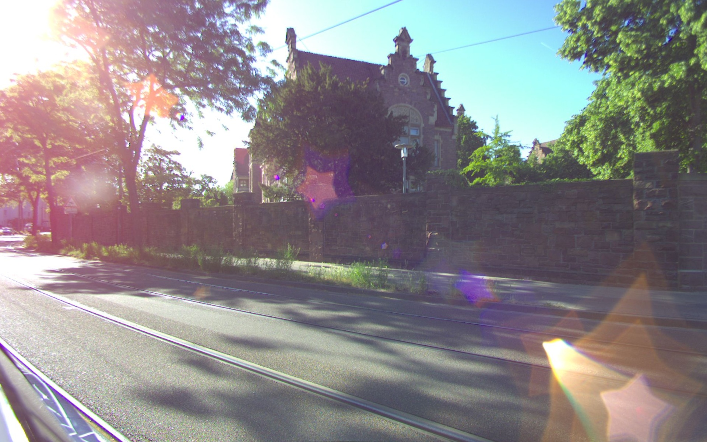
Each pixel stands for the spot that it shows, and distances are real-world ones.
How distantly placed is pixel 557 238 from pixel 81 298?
10.8m

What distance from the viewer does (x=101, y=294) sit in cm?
863

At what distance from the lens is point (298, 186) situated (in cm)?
2460

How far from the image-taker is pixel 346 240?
12610 mm

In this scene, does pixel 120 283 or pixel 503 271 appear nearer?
pixel 503 271

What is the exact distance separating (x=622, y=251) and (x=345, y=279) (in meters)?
6.09

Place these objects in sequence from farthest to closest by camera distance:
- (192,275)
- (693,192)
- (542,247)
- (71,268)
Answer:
(71,268), (192,275), (542,247), (693,192)

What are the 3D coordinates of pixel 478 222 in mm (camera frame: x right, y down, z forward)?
(3493, 76, 9802)

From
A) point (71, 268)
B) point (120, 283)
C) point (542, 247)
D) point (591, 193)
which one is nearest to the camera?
point (591, 193)

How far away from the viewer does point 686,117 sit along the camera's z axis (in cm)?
1444

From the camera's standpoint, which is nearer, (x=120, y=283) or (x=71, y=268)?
(x=120, y=283)

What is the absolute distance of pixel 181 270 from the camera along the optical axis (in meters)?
12.4

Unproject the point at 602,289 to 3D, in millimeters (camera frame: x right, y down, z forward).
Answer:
(5261, 1405, 7588)

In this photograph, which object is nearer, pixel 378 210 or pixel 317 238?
pixel 378 210

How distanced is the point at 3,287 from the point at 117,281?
8.11ft

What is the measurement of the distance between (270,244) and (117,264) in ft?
21.8

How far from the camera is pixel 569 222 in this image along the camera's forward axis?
850cm

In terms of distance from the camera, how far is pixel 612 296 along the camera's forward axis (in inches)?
271

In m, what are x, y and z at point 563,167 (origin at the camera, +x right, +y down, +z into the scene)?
(39.22, -9.25, 66.76)

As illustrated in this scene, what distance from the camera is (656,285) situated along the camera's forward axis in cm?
748

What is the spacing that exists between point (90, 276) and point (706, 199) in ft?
52.8

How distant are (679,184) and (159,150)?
48907 mm

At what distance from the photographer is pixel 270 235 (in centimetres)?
1513
